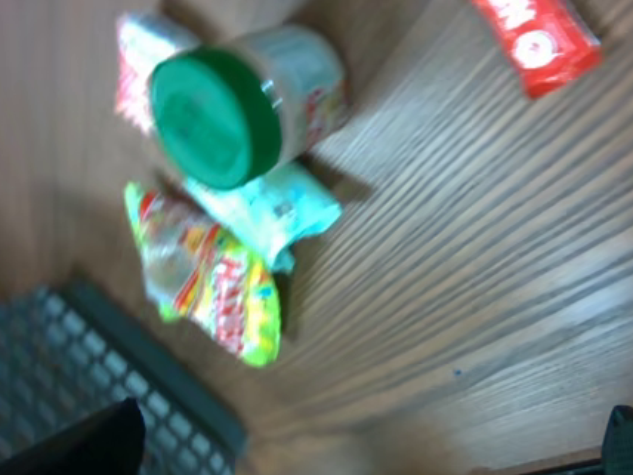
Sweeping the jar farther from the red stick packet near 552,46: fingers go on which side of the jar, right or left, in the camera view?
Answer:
right
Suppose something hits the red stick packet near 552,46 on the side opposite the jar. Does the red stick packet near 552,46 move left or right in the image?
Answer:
left
